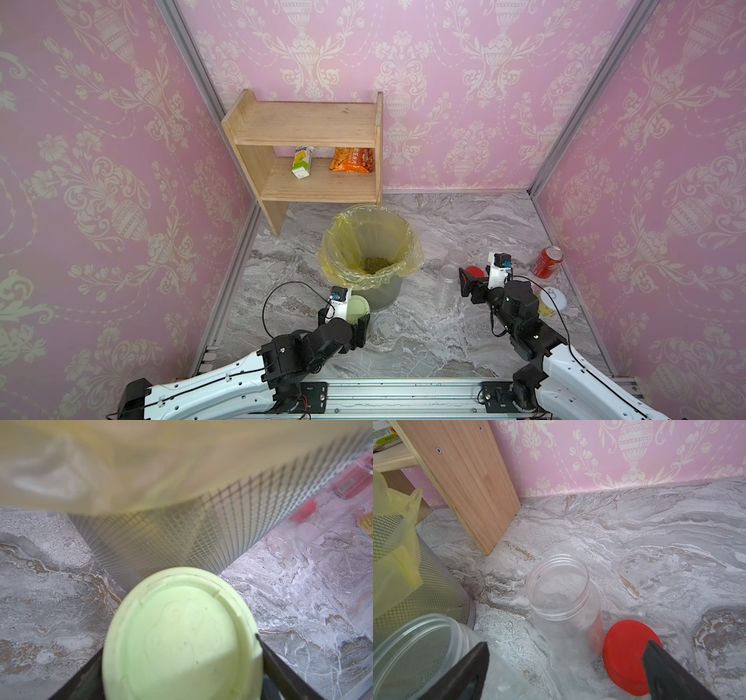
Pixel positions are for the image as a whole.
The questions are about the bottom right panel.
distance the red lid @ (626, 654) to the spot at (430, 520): 71.3 cm.
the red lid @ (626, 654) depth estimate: 20.0 cm.
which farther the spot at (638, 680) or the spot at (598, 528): The spot at (598, 528).
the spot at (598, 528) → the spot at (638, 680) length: 28.2 cm.
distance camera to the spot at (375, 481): 16.2 cm.
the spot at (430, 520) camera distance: 61.8 cm.
